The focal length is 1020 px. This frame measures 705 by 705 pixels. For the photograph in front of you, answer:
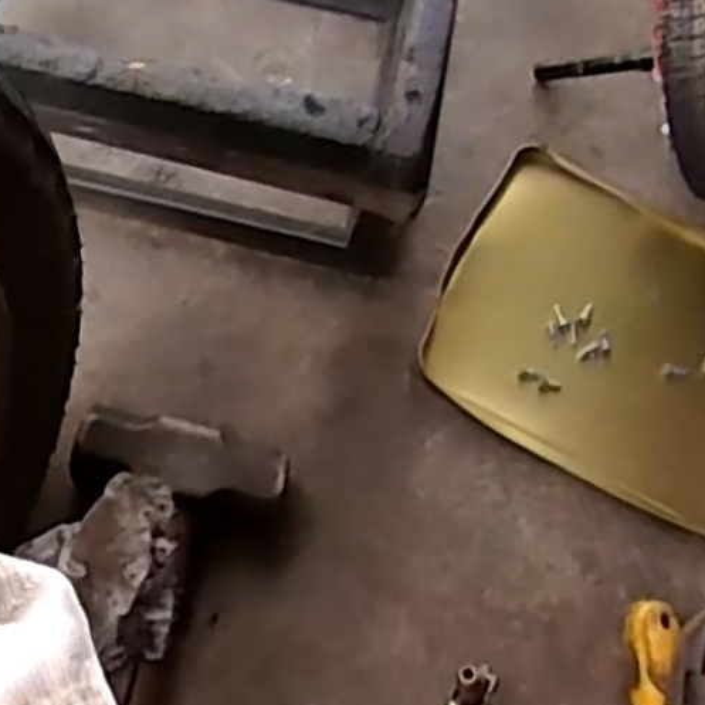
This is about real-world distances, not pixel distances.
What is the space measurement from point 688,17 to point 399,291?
0.25 metres

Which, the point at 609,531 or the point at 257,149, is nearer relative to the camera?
the point at 257,149

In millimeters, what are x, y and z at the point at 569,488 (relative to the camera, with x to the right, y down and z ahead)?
(141, 88, 691)

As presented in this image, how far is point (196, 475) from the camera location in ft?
1.94

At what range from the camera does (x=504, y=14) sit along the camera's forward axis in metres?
0.84

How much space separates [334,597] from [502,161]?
349 millimetres

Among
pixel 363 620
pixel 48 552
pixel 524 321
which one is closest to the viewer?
pixel 48 552

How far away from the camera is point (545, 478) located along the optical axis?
2.260 feet

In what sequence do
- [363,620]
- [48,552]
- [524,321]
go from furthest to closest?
[524,321], [363,620], [48,552]

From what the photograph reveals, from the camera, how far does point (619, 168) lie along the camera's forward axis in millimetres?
800

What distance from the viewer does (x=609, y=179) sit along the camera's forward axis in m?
0.80

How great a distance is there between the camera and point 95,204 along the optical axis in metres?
0.70

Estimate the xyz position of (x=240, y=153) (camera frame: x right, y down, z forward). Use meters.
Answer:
(-0.065, -0.116, 0.584)

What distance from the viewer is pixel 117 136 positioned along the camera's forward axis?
0.59 m

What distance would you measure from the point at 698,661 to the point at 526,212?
321 millimetres

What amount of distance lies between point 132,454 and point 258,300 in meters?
0.15

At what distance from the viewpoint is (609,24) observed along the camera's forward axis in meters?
0.82

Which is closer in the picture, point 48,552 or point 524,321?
point 48,552

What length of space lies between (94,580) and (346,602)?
0.16 m

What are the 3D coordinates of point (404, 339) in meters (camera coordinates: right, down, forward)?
(0.035, -0.010, 0.702)

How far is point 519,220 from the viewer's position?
74.9 centimetres

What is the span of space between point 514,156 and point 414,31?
181 mm

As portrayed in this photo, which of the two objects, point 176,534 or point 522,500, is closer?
point 176,534
